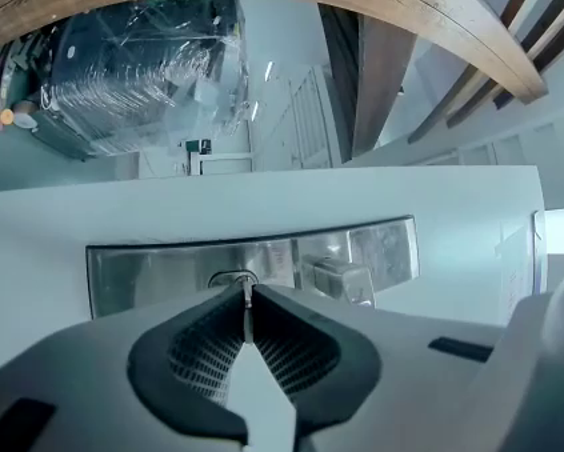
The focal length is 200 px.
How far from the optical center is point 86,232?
131mm

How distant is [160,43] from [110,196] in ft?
2.19

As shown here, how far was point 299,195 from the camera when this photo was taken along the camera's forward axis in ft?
0.62

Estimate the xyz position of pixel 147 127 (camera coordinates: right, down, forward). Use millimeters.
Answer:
(-598, -432, 703)

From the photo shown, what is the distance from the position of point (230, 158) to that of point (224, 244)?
4349mm

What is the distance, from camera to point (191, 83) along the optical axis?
55.5cm

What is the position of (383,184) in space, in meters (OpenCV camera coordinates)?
(0.117, -0.044, 0.222)

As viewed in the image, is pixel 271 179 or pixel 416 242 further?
pixel 416 242

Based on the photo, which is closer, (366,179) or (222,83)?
(366,179)

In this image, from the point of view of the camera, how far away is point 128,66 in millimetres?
420

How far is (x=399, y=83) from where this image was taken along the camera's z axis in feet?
2.42

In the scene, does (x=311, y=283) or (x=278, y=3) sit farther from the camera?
(x=278, y=3)

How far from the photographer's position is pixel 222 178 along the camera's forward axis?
0.554 feet

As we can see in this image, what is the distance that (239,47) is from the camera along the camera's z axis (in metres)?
0.50

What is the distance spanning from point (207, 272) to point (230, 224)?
44 millimetres

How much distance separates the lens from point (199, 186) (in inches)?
6.40

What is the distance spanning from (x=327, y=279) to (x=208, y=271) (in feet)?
0.30

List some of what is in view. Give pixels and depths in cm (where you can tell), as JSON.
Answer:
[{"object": "brushed steel lock plate", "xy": [152, 272], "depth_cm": 14.4}, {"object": "thin silver metal key", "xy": [247, 315]}]
